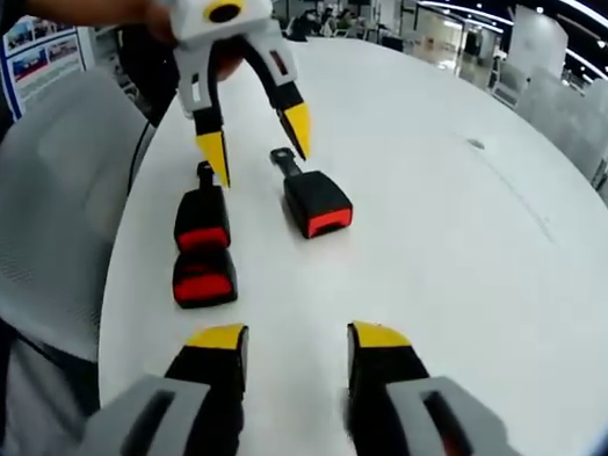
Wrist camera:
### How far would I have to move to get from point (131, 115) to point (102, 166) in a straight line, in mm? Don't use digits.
One hundred forty-seven millimetres.

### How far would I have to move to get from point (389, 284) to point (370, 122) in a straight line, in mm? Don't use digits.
Three hundred sixteen millimetres.

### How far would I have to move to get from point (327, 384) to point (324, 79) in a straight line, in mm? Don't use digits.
Six hundred seventy-eight millimetres.

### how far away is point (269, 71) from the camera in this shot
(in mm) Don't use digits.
One hundred seventy-one millimetres.

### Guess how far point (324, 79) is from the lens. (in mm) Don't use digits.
Five hundred eighty-five millimetres.

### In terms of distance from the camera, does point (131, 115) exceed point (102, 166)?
Yes.

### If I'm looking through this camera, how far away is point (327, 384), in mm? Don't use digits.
One hundred fifty millimetres.

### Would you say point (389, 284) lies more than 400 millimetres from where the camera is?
No.

